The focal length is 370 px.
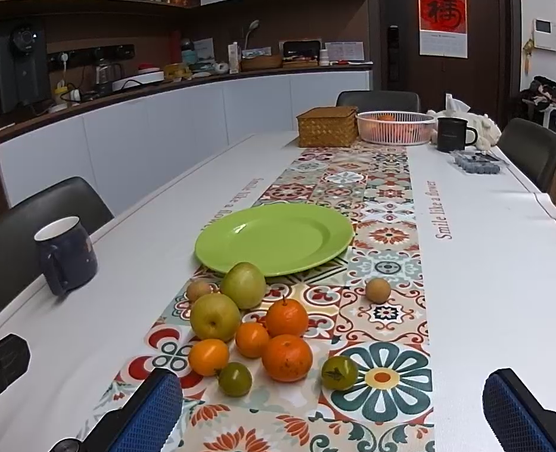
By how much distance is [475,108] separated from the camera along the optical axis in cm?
219.3

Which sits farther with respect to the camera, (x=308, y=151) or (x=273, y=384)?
(x=308, y=151)

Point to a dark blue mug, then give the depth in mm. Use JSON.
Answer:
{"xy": [65, 255], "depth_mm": 455}

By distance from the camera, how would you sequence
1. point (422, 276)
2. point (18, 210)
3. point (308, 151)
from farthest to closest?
1. point (308, 151)
2. point (18, 210)
3. point (422, 276)

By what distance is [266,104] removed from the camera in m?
2.17

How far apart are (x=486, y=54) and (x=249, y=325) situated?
8.341 ft

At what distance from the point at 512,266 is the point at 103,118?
1397mm

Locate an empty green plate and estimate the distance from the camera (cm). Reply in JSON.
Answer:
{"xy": [275, 237], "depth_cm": 53.6}

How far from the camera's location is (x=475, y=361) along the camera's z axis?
0.28 m

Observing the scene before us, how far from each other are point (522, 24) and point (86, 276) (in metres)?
2.57

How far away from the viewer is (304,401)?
0.27m

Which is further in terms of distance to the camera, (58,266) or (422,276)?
(58,266)

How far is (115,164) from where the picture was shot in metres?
1.37

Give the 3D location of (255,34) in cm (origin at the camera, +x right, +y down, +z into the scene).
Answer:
(-19.1, -129.2, 224.8)

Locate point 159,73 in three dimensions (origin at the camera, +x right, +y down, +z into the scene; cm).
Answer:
(-56.7, -71.2, 155.1)

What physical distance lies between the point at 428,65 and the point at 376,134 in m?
1.55

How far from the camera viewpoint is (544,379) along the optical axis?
237 millimetres

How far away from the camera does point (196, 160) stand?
1961 mm

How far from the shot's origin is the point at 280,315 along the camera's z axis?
0.33 meters
